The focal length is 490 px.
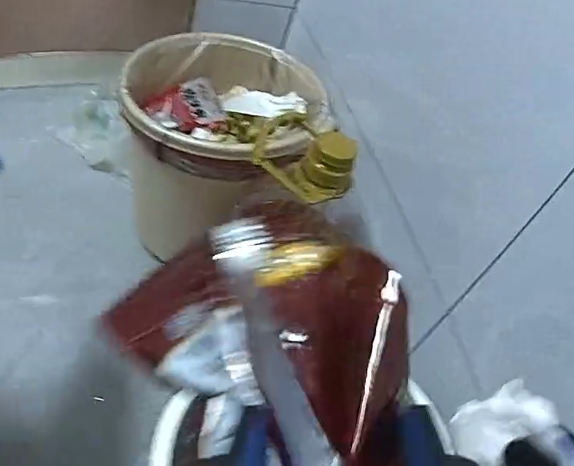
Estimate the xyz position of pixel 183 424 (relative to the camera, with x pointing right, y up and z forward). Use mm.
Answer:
(-80, -140, 340)

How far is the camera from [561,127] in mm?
296

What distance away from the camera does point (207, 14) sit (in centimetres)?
78.4

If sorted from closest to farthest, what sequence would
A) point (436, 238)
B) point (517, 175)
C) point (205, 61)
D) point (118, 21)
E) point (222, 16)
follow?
point (517, 175), point (436, 238), point (205, 61), point (222, 16), point (118, 21)

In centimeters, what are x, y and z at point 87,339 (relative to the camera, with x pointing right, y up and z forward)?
(-28.2, -14.2, 63.1)

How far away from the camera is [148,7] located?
884mm

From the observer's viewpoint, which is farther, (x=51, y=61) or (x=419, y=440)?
(x=51, y=61)

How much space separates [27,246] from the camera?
0.704 meters

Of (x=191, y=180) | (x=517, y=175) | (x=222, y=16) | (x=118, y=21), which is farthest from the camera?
(x=118, y=21)

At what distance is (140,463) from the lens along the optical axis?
540 mm

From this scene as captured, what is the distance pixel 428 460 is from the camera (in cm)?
9.2

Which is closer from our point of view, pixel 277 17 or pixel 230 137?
pixel 230 137

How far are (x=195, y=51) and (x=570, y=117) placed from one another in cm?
53.7

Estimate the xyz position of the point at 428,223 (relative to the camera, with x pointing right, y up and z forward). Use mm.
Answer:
(134, 10, 452)

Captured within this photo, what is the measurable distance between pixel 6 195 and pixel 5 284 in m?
0.188

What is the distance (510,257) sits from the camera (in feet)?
1.140

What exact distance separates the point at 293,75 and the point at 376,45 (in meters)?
0.168

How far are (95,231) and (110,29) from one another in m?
0.441

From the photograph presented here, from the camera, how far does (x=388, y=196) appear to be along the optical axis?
0.521 meters

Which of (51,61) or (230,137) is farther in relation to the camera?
(51,61)

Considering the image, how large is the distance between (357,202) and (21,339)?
0.496 meters

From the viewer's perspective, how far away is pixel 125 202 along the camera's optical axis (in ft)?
2.637

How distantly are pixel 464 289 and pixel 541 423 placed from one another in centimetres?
23.8
